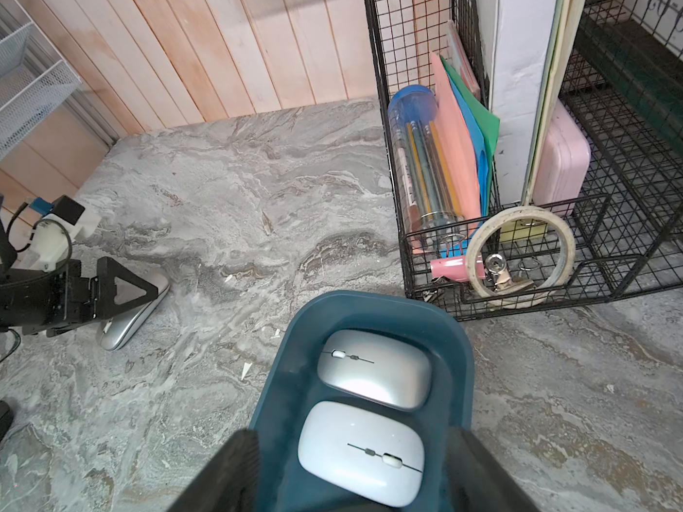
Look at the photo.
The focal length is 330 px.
From this vantage point, how far off is the white mouse near (361,451) (centimeters)? Return JSON.
Answer: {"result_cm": 26.8}
From this vantage point, how far off is the storage box (centimeters)? Return JSON.
Answer: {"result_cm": 30.9}
From this vantage point, how far off is the grey mouse near (374,371) (centimeters)? Return JSON.
Answer: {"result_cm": 30.0}
From this vantage point, how far off is the tape roll (centimeters)? Return JSON.
Answer: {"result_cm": 34.7}
How big is the grey mouse near (374,371) along its longest side (centimeters)? Return JSON.
Answer: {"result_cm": 10.9}
what is distance between the grey mouse near (374,371) and the white mouse near (361,451)
(in centimeters) Return JSON.
Answer: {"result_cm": 6.1}
